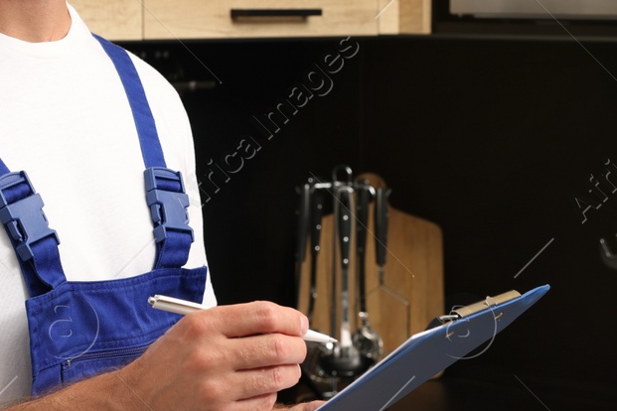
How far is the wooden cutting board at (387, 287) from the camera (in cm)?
262.9
